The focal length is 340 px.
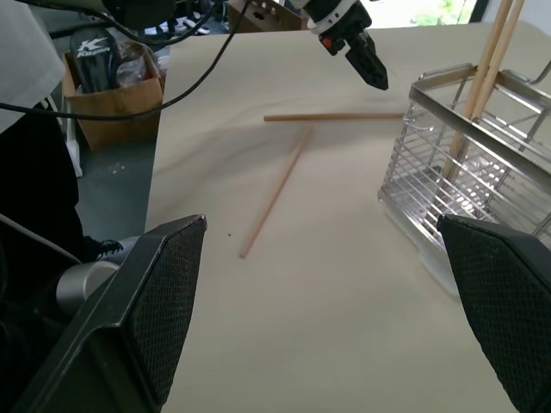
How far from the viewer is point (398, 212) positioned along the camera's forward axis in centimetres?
33.8

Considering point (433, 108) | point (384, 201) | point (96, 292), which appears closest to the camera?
point (96, 292)

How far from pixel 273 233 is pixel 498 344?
26.4cm

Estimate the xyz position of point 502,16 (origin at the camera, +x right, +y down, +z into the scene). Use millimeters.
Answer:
(189, -156, 275)

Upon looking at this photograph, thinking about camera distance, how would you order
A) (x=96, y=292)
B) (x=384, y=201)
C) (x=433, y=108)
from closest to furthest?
(x=96, y=292) < (x=433, y=108) < (x=384, y=201)

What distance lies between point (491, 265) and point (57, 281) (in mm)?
474

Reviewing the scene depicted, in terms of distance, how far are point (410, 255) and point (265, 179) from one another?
0.564 feet

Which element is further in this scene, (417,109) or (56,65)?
(56,65)

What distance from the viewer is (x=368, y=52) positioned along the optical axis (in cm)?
41.7

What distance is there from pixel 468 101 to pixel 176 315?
311mm

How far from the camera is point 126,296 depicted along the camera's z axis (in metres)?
0.06

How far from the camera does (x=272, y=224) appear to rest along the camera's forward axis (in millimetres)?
341

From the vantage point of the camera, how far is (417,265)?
1.007ft

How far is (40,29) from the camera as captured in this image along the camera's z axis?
0.40 m

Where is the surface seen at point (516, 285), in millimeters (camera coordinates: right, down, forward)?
(49, 16, 67)

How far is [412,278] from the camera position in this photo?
29.7 cm

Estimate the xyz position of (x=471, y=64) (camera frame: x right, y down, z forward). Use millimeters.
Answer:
(167, -118, 280)

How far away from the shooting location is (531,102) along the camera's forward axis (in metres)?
0.25

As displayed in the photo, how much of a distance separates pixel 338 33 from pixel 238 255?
0.29m

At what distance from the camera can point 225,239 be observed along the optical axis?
0.33m

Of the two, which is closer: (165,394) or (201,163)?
(165,394)

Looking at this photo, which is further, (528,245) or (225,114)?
(225,114)

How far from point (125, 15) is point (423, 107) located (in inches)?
11.17
